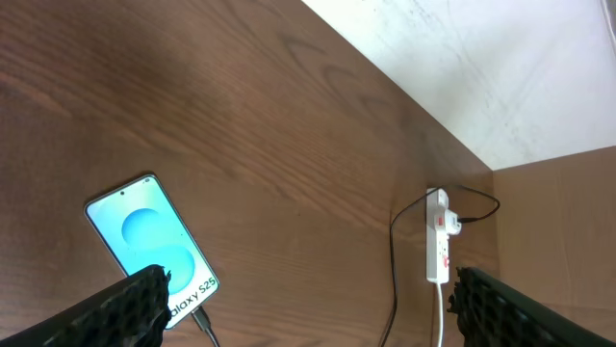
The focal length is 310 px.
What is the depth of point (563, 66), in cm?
61.2
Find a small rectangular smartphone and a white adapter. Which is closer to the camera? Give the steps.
Small rectangular smartphone: pixel (133, 217), depth ≈ 30.3 cm
White adapter: pixel (444, 226), depth ≈ 64.6 cm
Comparison: 30.3 < 64.6
Closer to the camera: small rectangular smartphone
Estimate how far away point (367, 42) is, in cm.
61.2
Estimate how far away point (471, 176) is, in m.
0.922
